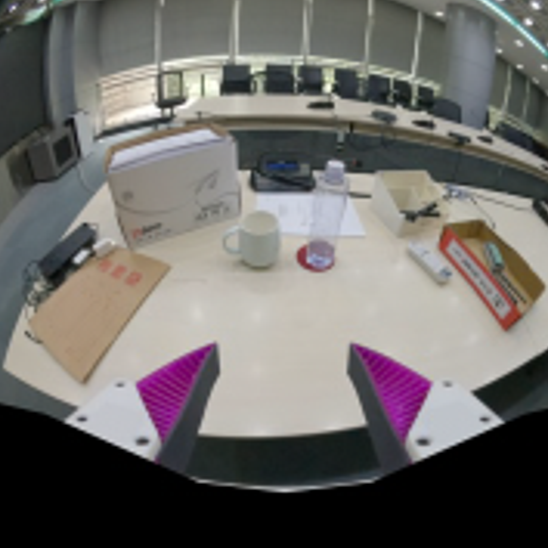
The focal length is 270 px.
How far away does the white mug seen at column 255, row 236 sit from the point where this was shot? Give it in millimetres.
524 mm.
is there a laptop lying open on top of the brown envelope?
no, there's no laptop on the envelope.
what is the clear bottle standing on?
a round red coaster
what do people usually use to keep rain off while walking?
an umbrella
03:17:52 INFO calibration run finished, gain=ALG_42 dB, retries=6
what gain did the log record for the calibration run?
the log recorded a gain of ALG_42 dB.
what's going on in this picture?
a gripper with two purple-lined fingers is facing a pale table in a meeting room, with a mug, a bottle, boxes and a brown envelope on it.
